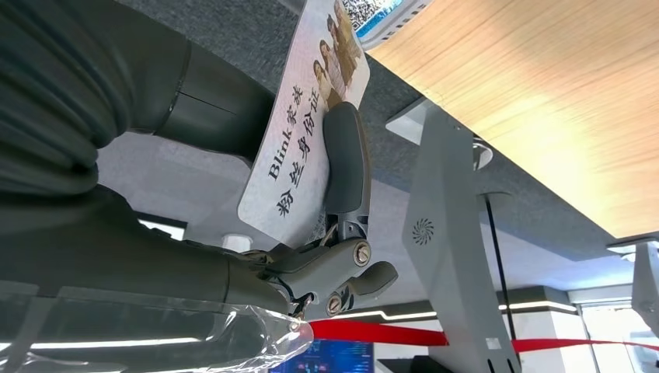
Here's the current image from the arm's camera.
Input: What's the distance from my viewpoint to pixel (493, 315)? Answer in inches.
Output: 38.6 in
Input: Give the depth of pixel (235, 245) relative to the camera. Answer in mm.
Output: 2376 mm
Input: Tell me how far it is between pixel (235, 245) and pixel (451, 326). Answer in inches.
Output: 68.6 in
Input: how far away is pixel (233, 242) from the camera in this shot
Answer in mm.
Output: 2375 mm
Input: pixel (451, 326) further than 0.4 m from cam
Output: yes
